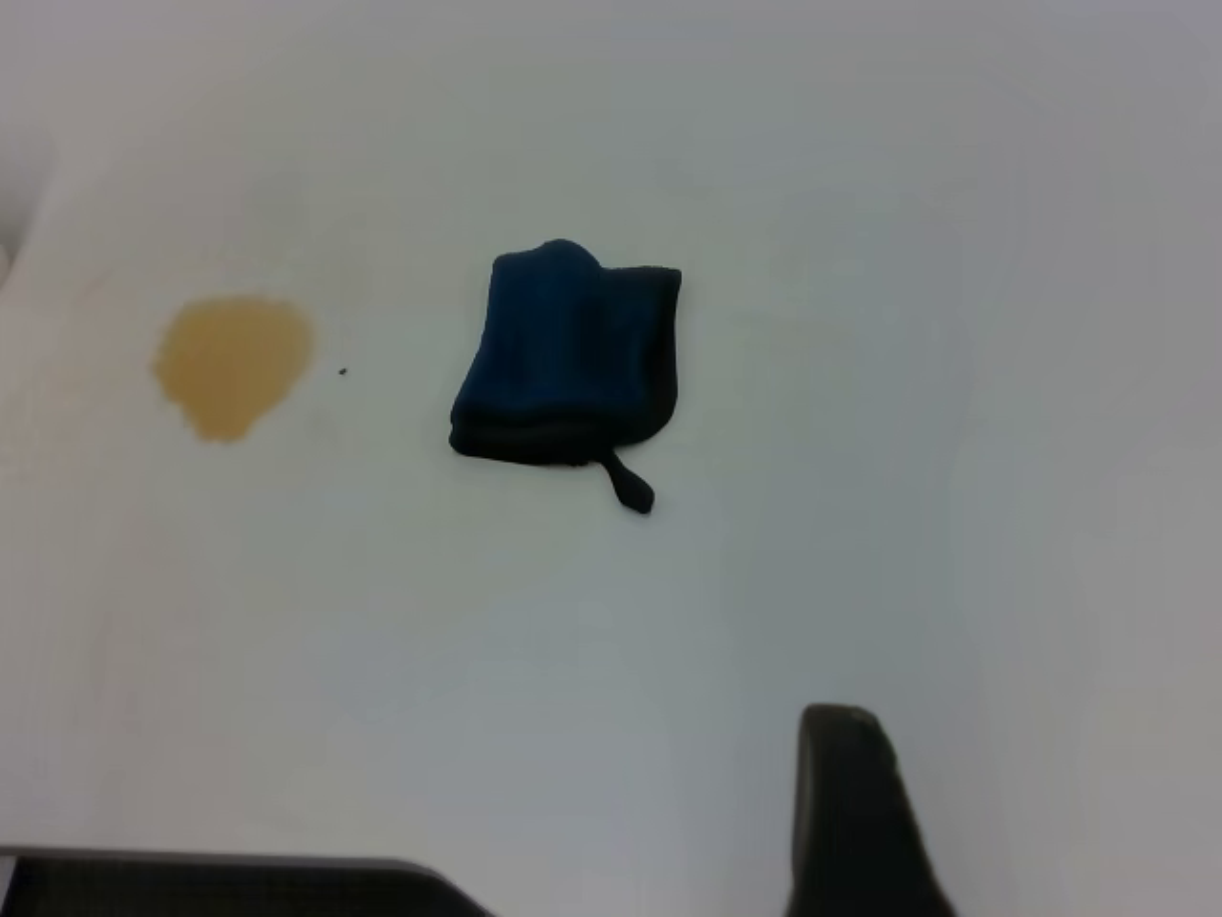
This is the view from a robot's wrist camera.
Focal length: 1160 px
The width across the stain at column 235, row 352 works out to 7.8 cm.
